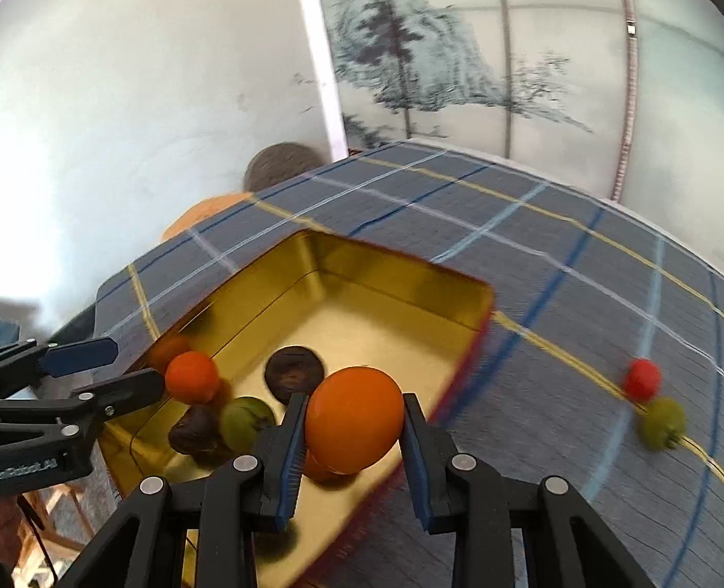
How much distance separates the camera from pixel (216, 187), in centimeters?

144.9

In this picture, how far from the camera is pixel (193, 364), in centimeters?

19.1

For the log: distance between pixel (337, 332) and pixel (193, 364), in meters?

0.110

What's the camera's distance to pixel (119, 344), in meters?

0.263

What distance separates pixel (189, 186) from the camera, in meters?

1.362

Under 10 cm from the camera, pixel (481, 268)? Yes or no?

No

